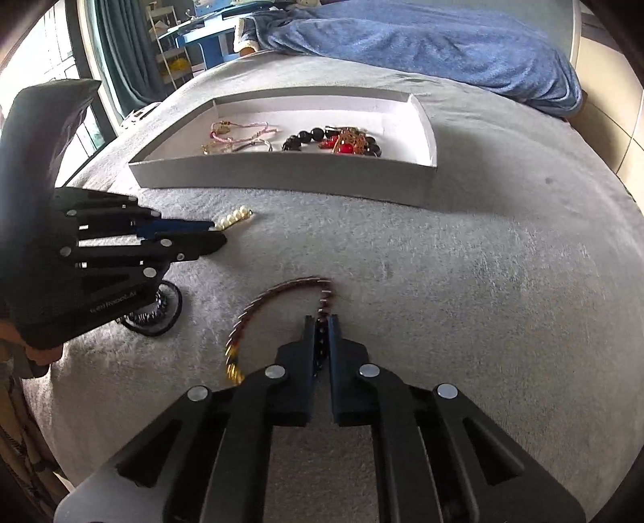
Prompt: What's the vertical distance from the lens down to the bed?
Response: Around 11.7 cm

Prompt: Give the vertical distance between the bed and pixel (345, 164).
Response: Around 2.9 cm

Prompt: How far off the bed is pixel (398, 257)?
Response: Around 0.0 cm

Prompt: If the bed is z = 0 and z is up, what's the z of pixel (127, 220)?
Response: Around 4.1 cm

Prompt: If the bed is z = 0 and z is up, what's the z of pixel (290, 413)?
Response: Around 4.1 cm

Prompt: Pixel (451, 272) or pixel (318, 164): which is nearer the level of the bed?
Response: Pixel (451, 272)

